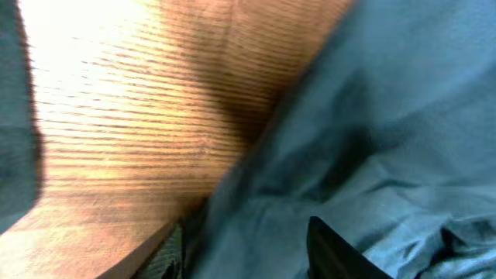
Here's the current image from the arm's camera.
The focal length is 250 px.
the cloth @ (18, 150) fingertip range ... 0.082 m
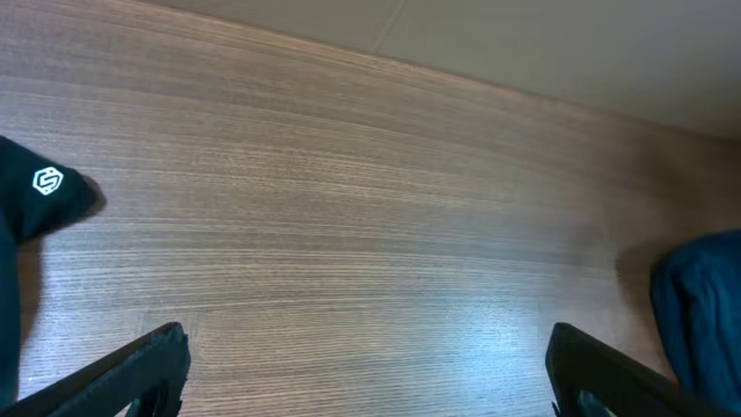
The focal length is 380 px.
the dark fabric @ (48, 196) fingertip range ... 0.280 m
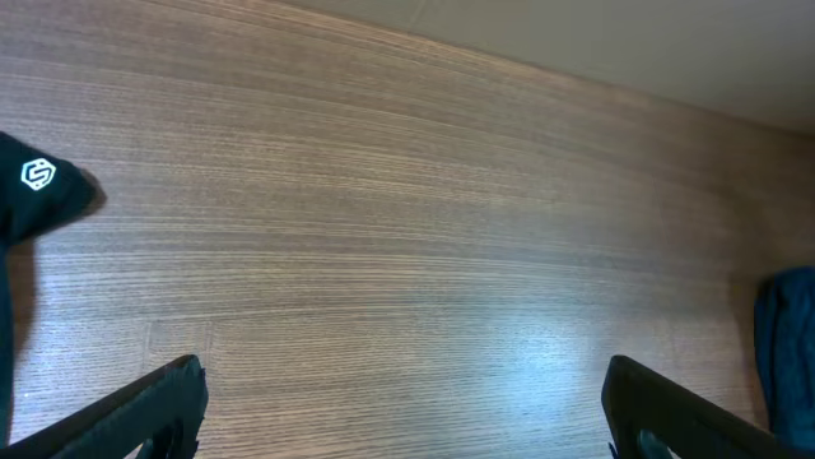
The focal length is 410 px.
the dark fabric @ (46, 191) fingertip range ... 0.278 m
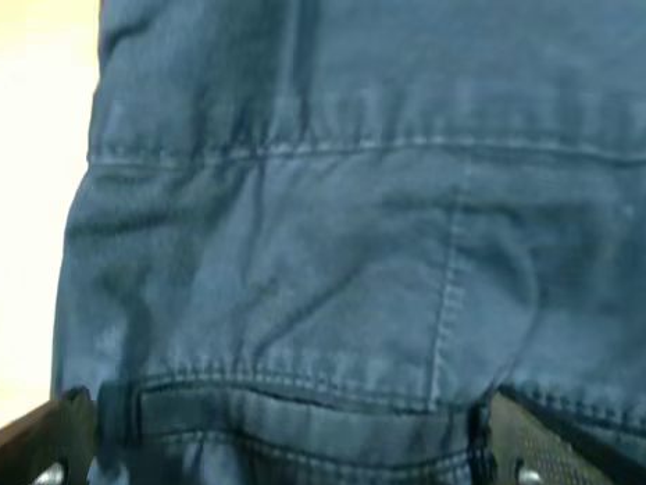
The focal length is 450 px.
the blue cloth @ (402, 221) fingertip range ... 0.051 m
